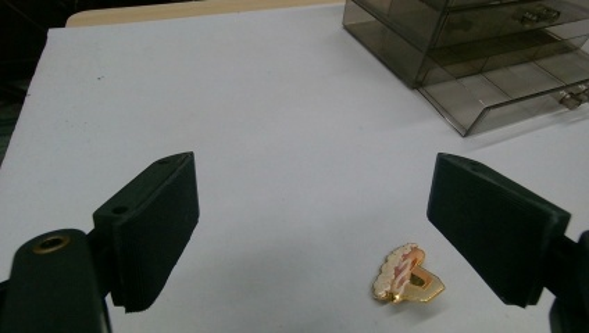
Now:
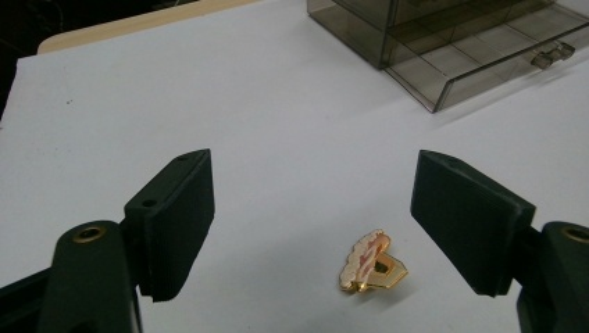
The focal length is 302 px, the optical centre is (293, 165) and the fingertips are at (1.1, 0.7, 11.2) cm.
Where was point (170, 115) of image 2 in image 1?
[198, 106]
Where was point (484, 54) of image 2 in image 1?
[513, 88]
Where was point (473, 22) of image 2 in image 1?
[503, 56]
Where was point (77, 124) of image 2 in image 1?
[106, 101]
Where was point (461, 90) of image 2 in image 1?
[493, 119]
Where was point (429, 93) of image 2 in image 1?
[461, 118]
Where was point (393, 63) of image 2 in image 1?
[427, 84]
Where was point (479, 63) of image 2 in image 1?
[509, 95]
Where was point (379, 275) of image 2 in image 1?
[415, 287]
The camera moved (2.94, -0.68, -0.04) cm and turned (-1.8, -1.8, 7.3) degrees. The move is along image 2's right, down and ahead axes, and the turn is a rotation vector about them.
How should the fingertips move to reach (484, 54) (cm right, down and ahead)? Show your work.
Same point in image 1: (513, 88)
Lens distortion: small
With the camera's turn undone = (513, 88) rotated by (1.8, 1.8, -7.3) degrees = (517, 47)
Disparity in x = 517 - 484 = 33 px
Pixels from centre = 517 - 293 = 224 px
Depth = (focal length * move right - pixels from centre * move ahead) / disparity = (302 * 2.94 - 224 * (-0.04)) / 33 = (887.88 - (-8.96)) / 33 = 896.84 / 33 = 27.2 cm
Right of the camera ≈ 17.4 cm
Down from the camera ≈ -10.2 cm
From the fingertips = (right, down, depth) - fingertips = (17.4, -10.2, 27.2) - (1.1, 0.7, 11.2) = (16.3, -10.9, 16.0) cm
Is that point where the fingertips would close? no
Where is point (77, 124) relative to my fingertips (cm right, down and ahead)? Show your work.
Same point in image 1: (106, 101)
Lens distortion: small
With the camera's turn undone = (106, 101) rotated by (1.8, 1.8, -7.3) degrees = (111, 116)
Disparity in x = 111 - 77 = 34 px
Pixels from centre = 111 - 293 = -182 px
Depth = (focal length * move right - pixels from centre * move ahead) / disparity = (302 * 2.94 - (-182) * (-0.04)) / 34 = (887.88 - 7.28) / 34 = 880.6 / 34 = 25.9 cm
Right of the camera ≈ -18.8 cm
Down from the camera ≈ -3.6 cm
From the fingertips = (right, down, depth) - fingertips = (-18.8, -3.6, 25.9) - (1.1, 0.7, 11.2) = (-19.9, -4.3, 14.7) cm
Is that point where the fingertips would close? no
